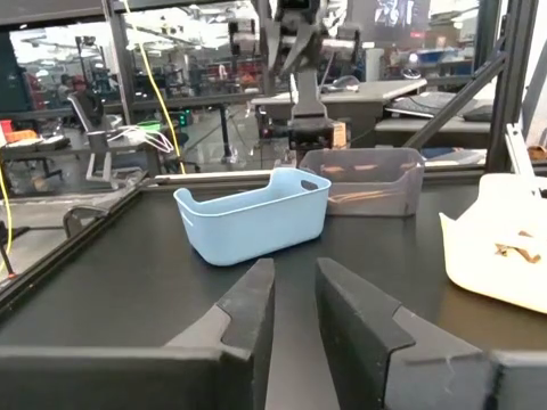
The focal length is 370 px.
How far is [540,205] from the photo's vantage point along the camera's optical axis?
46.0 centimetres

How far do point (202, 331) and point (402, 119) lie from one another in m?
1.139

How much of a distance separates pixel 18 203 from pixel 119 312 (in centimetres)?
401.4

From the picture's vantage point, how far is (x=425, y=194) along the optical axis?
2.295 feet

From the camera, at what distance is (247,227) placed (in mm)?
459

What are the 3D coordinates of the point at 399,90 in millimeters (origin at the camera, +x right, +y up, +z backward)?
(396, 361, -1180)

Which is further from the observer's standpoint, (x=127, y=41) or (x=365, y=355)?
(x=127, y=41)

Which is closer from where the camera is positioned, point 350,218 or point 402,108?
point 350,218

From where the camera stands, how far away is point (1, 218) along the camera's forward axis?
9.817 ft

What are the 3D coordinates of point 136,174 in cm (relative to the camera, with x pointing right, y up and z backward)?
(-119.6, 26.2, -315.7)

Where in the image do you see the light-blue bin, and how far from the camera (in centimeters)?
(254,216), 45.9 centimeters

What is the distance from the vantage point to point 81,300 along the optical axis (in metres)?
0.431

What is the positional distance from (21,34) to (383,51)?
361.5cm

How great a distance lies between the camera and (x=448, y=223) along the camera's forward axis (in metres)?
0.392

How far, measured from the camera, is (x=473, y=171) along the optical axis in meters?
0.764

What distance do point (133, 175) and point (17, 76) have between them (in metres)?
1.632

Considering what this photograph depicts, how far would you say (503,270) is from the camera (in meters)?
0.360

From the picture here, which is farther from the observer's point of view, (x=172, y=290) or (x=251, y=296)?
(x=172, y=290)
